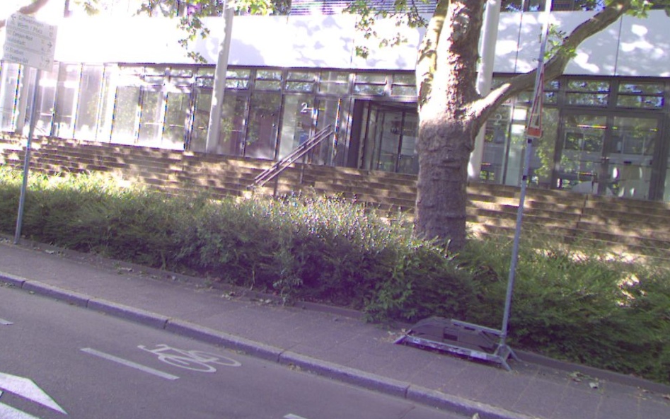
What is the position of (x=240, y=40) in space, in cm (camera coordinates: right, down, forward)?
(-336, -573, 2423)

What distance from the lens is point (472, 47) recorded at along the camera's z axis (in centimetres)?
891

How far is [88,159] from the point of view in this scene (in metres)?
20.4

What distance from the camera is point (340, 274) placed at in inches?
344

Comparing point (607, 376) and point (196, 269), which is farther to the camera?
point (196, 269)

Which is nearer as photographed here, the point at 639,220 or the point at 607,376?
the point at 607,376

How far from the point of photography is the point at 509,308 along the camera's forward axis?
7555mm

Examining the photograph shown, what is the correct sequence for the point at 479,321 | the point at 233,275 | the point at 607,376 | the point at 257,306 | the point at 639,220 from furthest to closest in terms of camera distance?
the point at 639,220 → the point at 233,275 → the point at 257,306 → the point at 479,321 → the point at 607,376

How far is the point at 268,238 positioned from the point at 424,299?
2.26 metres

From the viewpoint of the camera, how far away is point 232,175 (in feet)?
60.4

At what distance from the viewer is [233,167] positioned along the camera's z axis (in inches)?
739

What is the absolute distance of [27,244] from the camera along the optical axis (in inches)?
425

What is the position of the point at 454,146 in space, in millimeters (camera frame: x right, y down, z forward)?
(1427, -742, 8870)

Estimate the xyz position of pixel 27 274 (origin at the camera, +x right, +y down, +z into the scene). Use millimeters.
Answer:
(-4015, 824, 8666)

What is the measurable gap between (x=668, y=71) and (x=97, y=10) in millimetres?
14428

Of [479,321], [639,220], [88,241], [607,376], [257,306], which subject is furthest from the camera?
[639,220]

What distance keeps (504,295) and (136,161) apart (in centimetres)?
1387

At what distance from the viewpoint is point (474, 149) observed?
910 cm

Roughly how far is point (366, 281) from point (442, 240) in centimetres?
106

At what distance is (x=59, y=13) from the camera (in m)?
27.9

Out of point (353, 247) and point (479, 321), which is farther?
point (353, 247)

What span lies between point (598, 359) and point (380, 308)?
2278 millimetres

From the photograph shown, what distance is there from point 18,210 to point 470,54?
300 inches
